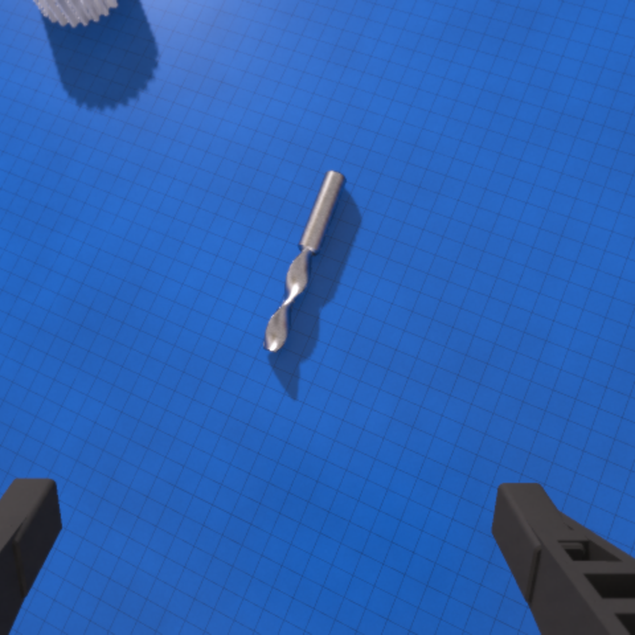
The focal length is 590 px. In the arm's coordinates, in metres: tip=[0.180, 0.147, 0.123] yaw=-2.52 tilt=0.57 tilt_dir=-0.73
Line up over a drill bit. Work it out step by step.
Drill bit: at (303, 261)
Where the gripper would land: (312, 479)
Error right in the image ≈ -0.002 m
Error up in the image ≈ 0.088 m
Image right, in the arm's axes = (cos(yaw), sin(yaw)) = (cos(-2.52), sin(-2.52)) = (-0.813, -0.582)
Image up, in the arm's axes = (-sin(yaw), cos(yaw)) = (0.582, -0.813)
Move = error right × image right + error up × image up = -0.002 × (-0.813, -0.582) + 0.088 × (0.582, -0.813) = (0.053, -0.070) m
Goal = tip + move = (0.180, 0.147) + (0.053, -0.070) = (0.233, 0.077) m
Distance to move = √(0.053² + (-0.070)²) = 0.088 m
Lined up before moving (within 0.02 m)? 0.088 ≥ 0.02, so no
